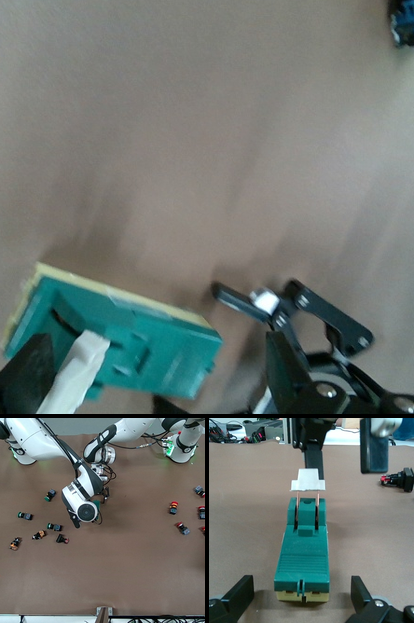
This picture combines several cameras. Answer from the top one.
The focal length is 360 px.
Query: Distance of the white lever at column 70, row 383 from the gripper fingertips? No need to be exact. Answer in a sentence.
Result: Distance from the claw tips to the white lever at column 70, row 383 is estimated at 0.04 m.
